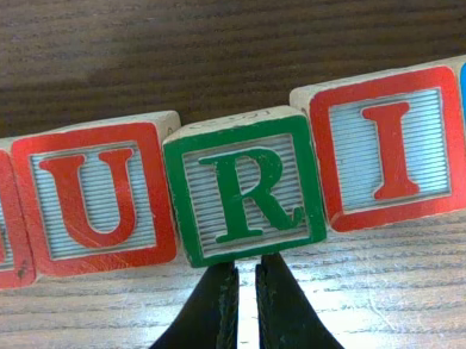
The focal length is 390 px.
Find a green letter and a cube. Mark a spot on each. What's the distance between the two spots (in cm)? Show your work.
Green letter: pixel (263, 156), depth: about 7.7 cm
Cube: pixel (240, 163), depth: about 7.8 cm
Gap in the image plane: about 0.5 cm
Depth gap = 7.8 - 7.7 = 0.1 cm
Total distance = sqrt(gap in the image plane^2 + depth gap^2) = sqrt(0.5^2 + 0.1^2) = 0.5 cm
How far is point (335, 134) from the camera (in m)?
0.077
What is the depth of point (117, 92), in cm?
10.6
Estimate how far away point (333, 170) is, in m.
0.078
